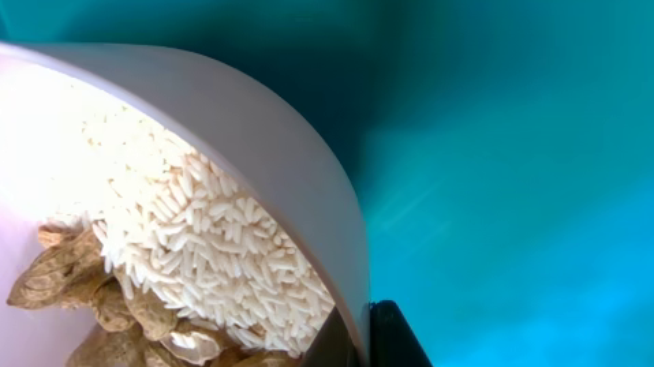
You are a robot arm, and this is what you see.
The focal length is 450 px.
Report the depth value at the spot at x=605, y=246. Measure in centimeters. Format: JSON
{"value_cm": 12.9}
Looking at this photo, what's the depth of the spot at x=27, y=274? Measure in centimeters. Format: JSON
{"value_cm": 11.8}
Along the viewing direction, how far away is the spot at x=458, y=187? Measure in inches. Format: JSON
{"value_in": 5.1}
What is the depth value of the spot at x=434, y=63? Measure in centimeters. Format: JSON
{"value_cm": 11.3}
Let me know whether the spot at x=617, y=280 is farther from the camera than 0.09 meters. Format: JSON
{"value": true}
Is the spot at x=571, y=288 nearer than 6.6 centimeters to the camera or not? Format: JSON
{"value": false}
